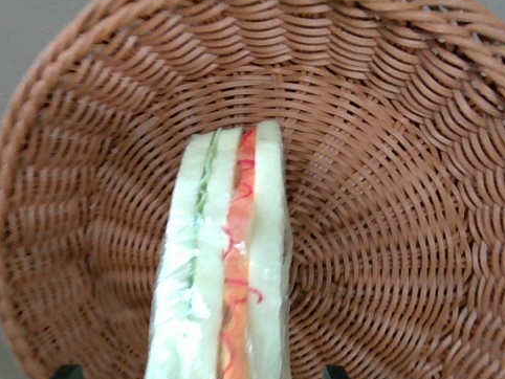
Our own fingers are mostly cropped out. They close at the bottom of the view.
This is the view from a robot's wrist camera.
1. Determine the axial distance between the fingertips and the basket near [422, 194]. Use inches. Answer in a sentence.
In the pointing direction, the distance still to close between the jaws and the basket near [422, 194] is 2.2 in.
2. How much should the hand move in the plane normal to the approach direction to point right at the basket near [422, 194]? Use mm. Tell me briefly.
The gripper should go 108 mm right and 68 mm up.
